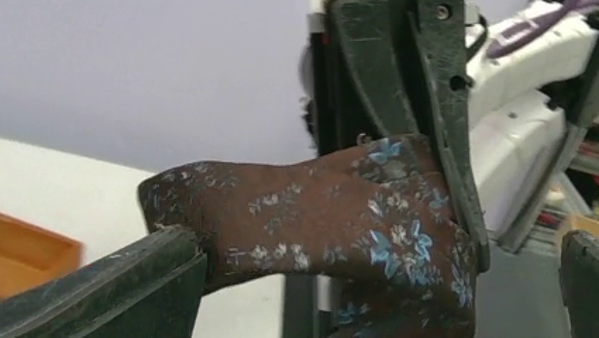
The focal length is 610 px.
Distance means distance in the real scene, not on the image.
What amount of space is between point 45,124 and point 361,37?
68.6 centimetres

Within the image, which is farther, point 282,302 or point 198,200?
point 282,302

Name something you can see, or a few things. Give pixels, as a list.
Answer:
- held tie [347, 226]

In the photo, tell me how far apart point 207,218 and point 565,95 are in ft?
1.606

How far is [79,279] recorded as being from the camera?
0.112m

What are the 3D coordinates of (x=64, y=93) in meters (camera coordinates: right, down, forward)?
(-0.292, -0.095, 0.825)

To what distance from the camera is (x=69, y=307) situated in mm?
99

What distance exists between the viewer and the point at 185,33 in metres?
0.780

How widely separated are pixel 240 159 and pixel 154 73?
0.157 meters

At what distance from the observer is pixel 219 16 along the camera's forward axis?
0.769 meters

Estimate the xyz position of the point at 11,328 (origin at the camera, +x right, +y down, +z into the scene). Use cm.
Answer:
(-3.9, 2.2, 9.0)

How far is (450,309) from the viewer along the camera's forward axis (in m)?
0.183

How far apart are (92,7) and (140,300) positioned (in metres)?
0.718

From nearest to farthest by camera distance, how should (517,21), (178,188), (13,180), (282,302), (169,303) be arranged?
(169,303) → (178,188) → (517,21) → (282,302) → (13,180)

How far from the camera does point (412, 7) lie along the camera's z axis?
26.3cm

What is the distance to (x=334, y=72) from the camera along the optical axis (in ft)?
0.878

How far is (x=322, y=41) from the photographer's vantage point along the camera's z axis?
0.276m

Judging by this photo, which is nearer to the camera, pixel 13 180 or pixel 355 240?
pixel 355 240
